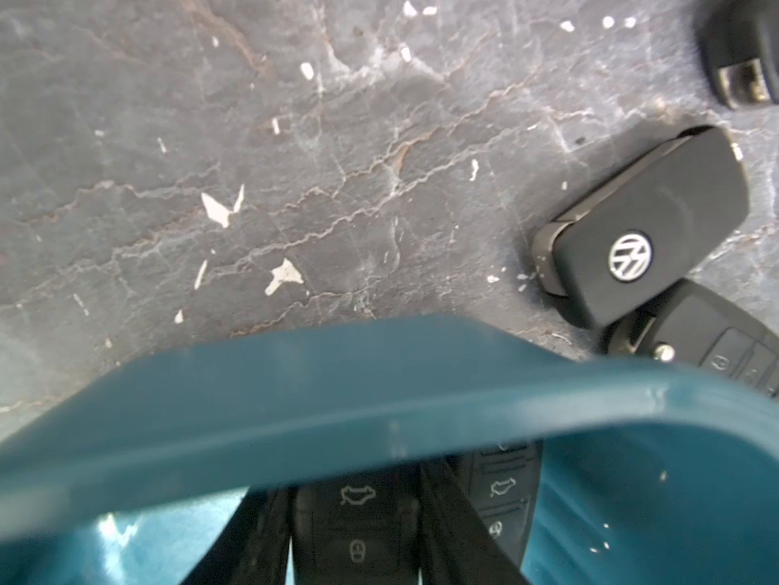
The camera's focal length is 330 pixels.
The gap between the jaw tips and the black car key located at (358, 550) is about 2.4 centimetres.
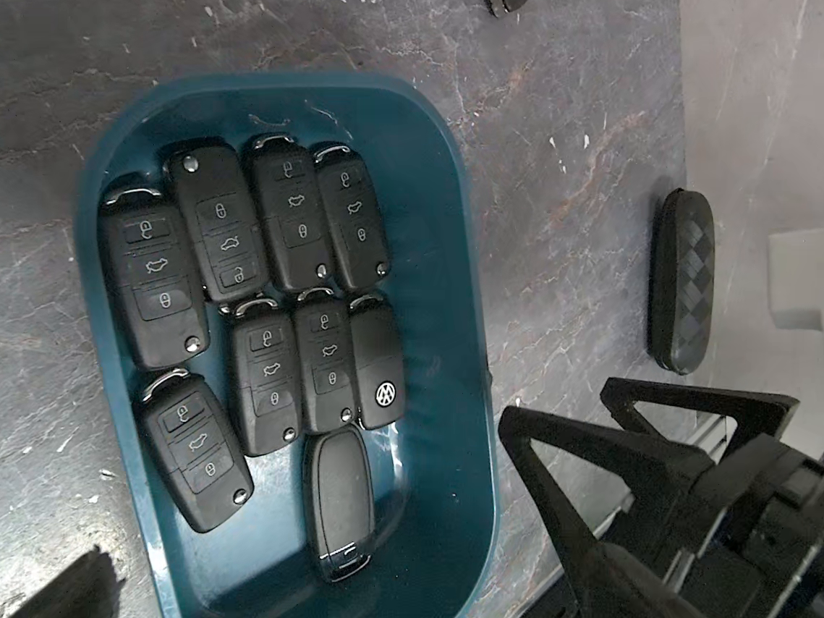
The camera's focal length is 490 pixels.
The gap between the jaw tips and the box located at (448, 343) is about 16.8 centimetres.
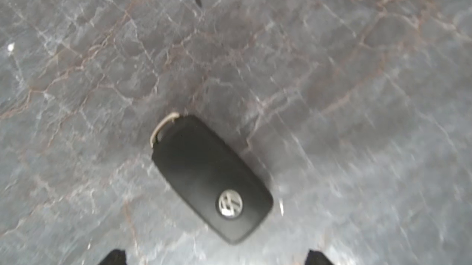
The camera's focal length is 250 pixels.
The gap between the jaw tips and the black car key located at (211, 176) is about 3.7 centimetres.
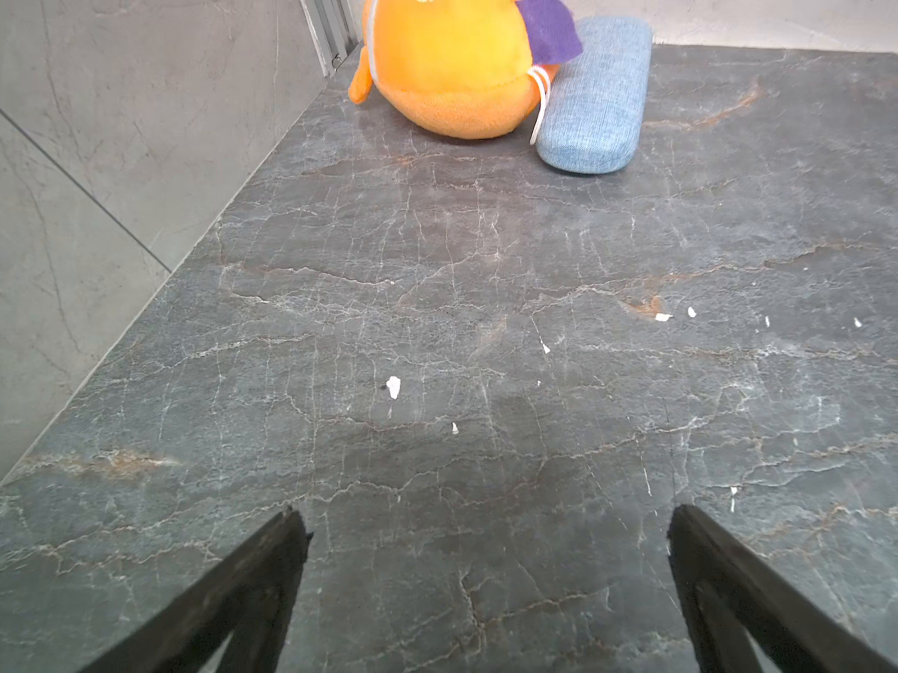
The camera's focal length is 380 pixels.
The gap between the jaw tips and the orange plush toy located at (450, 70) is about 20.3 centimetres.
